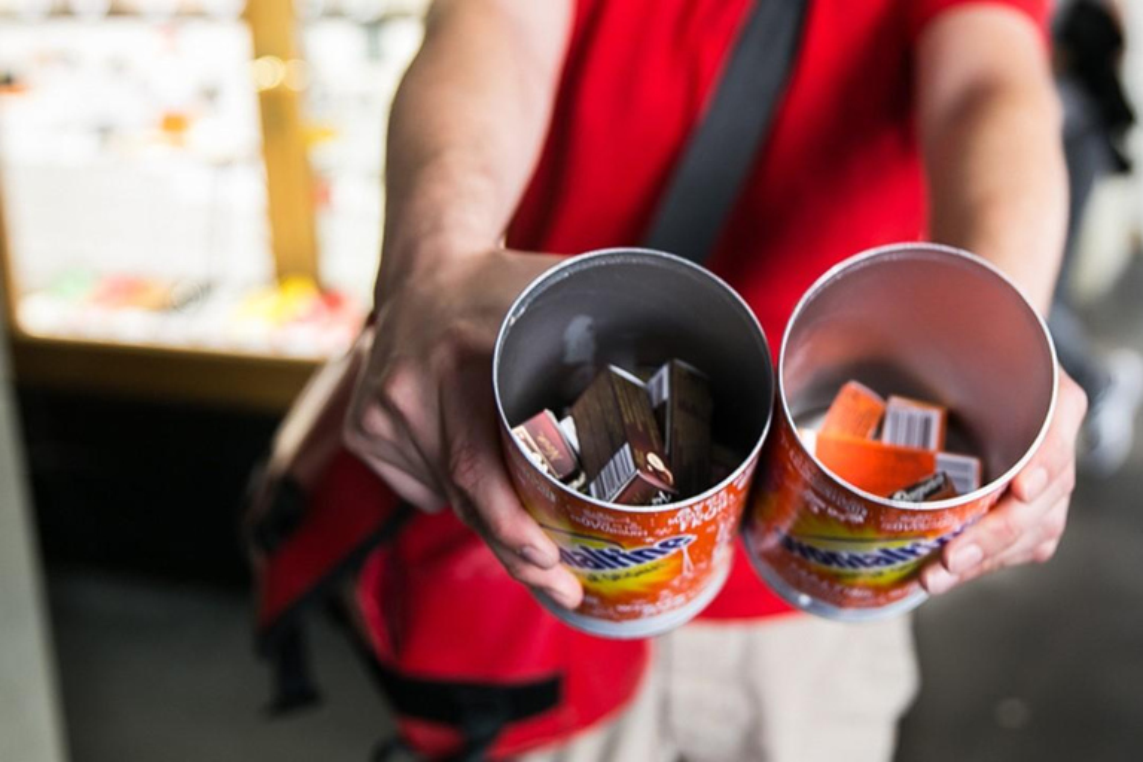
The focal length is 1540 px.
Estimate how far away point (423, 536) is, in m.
0.813
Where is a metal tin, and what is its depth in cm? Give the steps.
Pixel: (633, 335)
Endpoints: (621, 249), (648, 636)
Apparent size = √((648 - 621)² + (636 - 249)²) = 388 px
Actual size ≈ 14.0 cm
Depth = focal length × actual size / apparent size = 1540 × 14.0 / 388 = 55.6 cm
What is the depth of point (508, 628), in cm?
82.1
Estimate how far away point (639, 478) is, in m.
0.524
